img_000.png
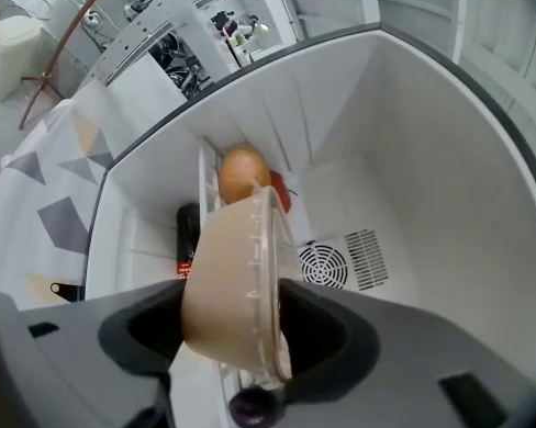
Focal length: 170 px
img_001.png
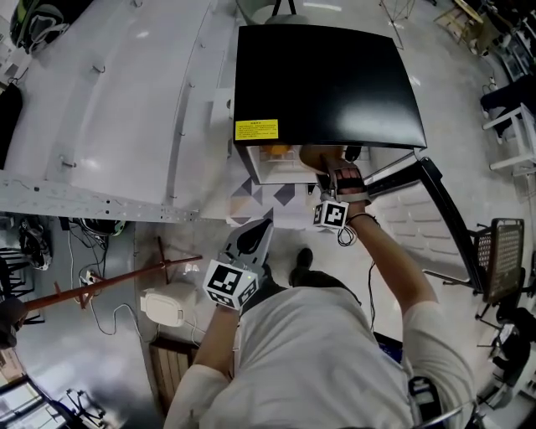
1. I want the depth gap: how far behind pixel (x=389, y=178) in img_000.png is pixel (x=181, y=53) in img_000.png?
approximately 48.6 cm
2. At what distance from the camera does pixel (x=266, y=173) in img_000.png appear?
approximately 18.2 cm
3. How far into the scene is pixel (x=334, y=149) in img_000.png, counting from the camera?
approximately 26.1 cm
